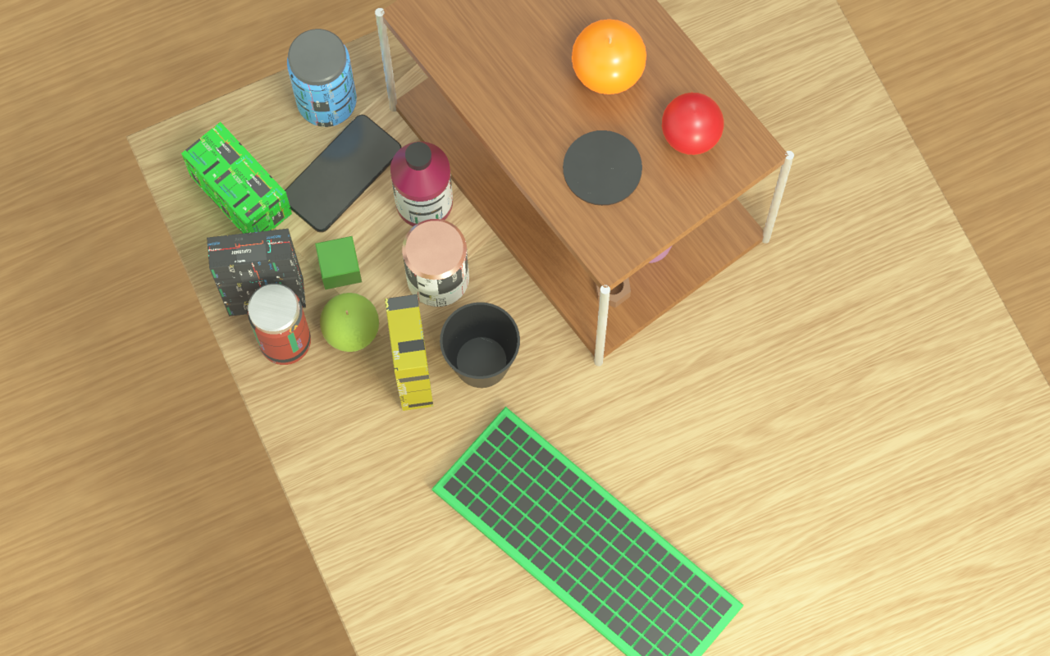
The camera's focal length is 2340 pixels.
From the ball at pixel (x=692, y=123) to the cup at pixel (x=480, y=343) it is 0.4 metres.
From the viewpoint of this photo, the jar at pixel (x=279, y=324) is 2.6 metres away.
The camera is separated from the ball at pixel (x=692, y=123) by 2.5 metres.
